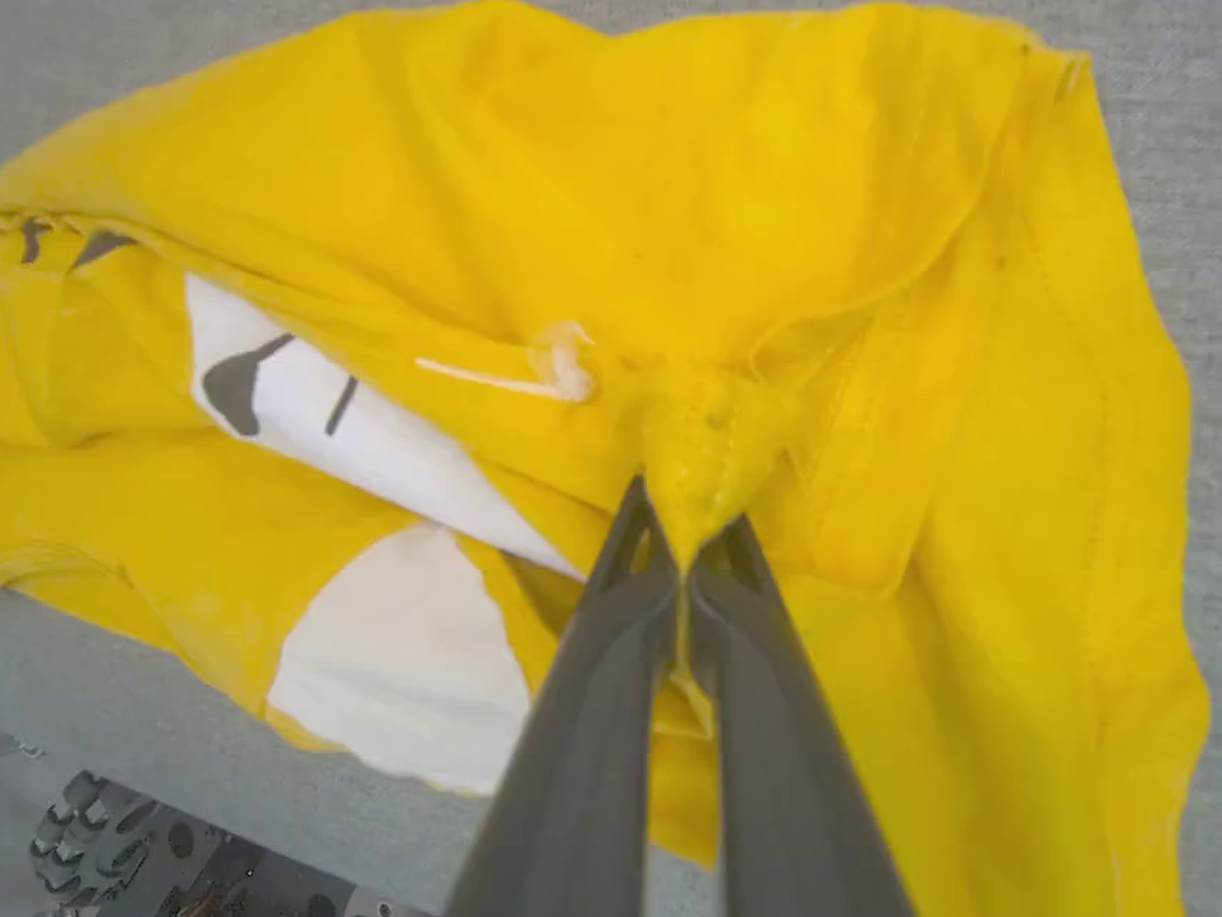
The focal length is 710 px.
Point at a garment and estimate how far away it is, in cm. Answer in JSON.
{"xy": [626, 193], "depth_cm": 12.5}
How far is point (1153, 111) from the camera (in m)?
0.114
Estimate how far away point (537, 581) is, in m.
0.130
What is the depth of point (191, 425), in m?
0.162
